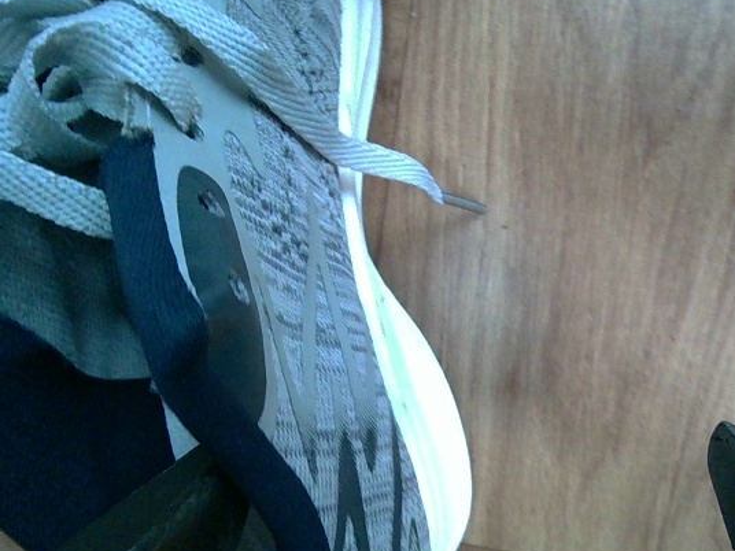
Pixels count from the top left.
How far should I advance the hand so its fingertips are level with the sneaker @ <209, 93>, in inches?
0.7
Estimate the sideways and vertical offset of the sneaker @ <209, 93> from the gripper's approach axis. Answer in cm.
left 4.5; up 5.7
